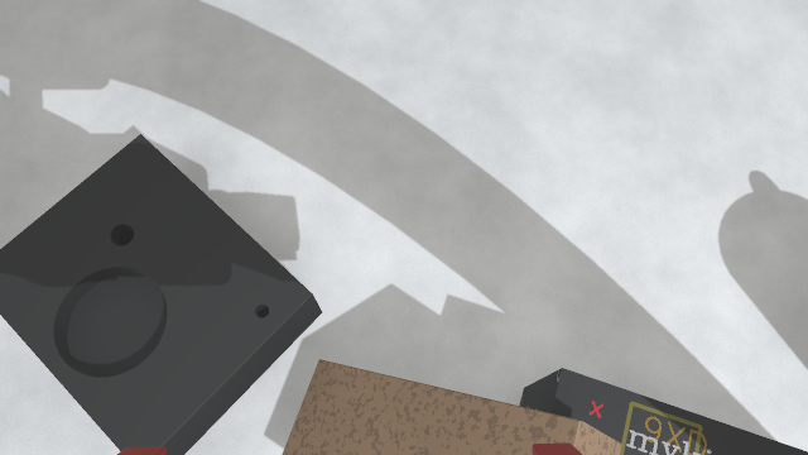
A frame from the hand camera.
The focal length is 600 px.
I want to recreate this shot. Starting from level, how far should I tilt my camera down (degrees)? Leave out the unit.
69
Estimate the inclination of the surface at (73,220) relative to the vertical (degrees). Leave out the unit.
90
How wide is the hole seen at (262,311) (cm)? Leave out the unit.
0.7
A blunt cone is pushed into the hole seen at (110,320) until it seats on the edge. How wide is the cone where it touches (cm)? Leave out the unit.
5.3
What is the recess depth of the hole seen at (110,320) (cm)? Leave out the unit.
1.2
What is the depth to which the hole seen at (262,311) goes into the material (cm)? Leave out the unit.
1.1
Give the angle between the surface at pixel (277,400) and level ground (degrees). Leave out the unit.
0
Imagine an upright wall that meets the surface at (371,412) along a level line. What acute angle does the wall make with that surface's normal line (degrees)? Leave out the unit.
44
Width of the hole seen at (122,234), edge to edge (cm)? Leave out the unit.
1.2
